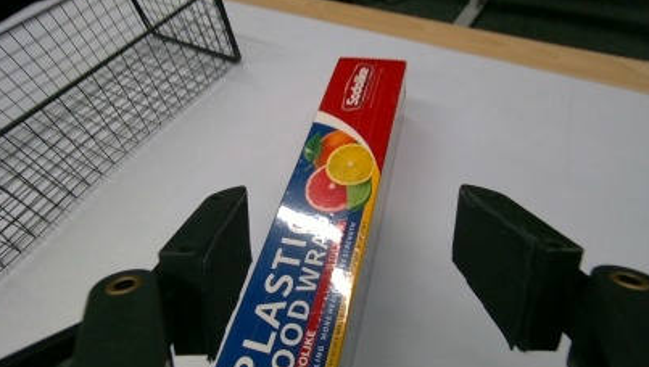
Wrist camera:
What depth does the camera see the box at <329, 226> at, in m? It's about 0.184 m away.
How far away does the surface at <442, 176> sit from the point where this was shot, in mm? 264 mm, roughly.
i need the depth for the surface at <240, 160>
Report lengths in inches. Estimated at 11.5 in.
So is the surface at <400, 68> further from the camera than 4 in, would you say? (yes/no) Yes.
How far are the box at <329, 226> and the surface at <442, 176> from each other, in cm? I'd say 12.1 cm.
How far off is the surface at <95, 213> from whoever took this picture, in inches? The depth is 10.8 in.
